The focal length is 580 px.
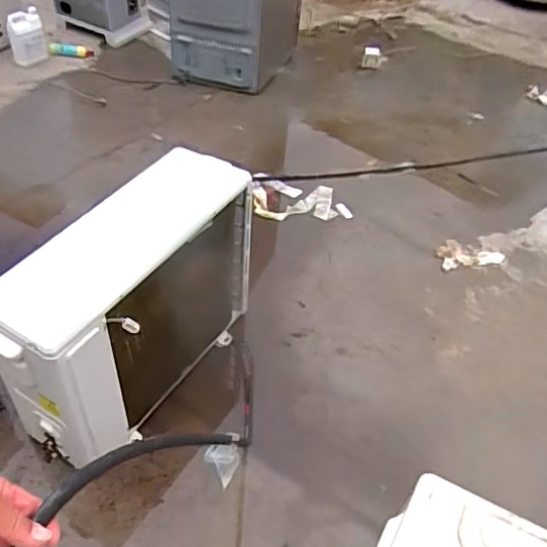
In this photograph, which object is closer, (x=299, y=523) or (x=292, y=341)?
(x=299, y=523)

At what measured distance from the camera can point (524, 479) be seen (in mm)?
1595

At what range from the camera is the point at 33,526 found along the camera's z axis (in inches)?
16.86

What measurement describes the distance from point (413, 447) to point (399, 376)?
0.244 meters

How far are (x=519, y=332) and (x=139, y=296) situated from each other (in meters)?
1.306

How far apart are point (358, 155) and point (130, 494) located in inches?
73.94

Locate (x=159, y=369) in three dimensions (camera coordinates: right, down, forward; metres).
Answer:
(-0.329, 0.281, 1.609)

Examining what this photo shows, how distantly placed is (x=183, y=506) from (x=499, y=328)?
120.8cm

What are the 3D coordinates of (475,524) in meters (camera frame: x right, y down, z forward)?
(0.308, 0.393, 0.916)

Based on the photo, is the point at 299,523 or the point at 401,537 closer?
the point at 401,537

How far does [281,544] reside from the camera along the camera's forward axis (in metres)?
1.410

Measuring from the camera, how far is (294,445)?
1.650 m

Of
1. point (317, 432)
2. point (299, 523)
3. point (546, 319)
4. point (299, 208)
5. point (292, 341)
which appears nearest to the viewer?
point (299, 523)

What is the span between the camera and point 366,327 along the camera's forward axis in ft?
6.450

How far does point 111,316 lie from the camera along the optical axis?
1274mm

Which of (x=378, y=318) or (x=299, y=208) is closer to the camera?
(x=378, y=318)

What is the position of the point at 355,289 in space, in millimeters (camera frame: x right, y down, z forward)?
(276, 66, 2091)

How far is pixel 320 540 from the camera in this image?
143.4 centimetres

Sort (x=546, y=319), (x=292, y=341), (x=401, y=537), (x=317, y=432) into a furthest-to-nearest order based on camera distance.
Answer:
(x=546, y=319), (x=292, y=341), (x=317, y=432), (x=401, y=537)

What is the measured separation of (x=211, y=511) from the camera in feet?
4.726

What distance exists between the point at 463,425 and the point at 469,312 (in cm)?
47.1

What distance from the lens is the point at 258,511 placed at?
1.467m

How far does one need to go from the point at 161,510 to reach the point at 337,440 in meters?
0.547
